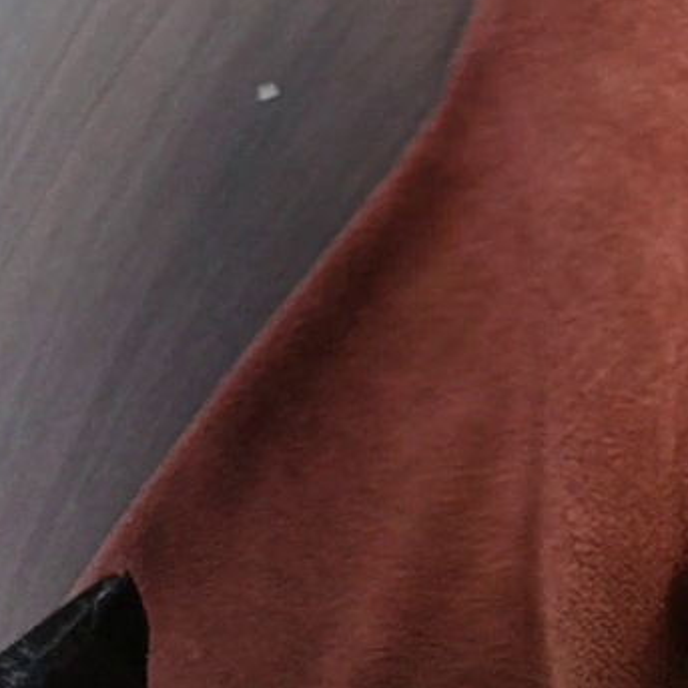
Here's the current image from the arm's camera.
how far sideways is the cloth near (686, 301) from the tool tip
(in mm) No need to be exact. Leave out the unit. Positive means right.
38
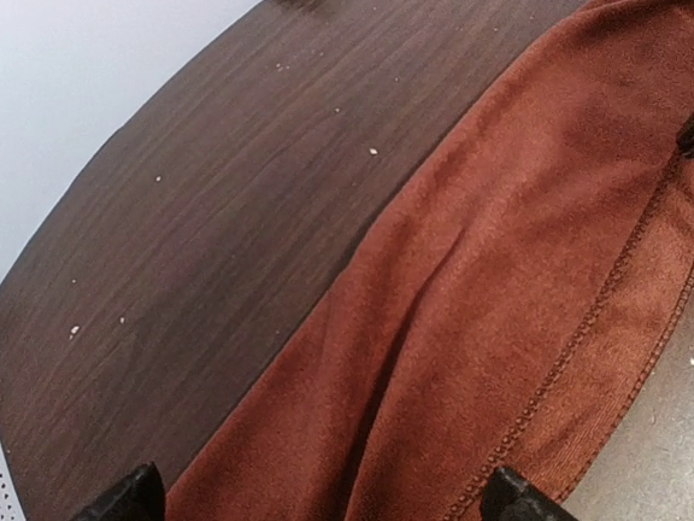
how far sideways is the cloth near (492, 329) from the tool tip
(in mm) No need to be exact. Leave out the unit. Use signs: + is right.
74
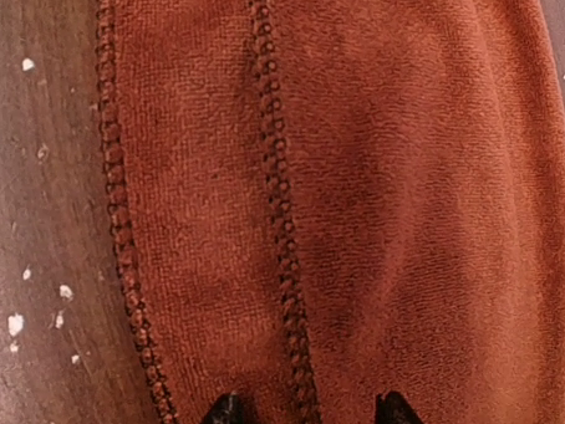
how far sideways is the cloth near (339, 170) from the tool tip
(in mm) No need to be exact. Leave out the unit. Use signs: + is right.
7
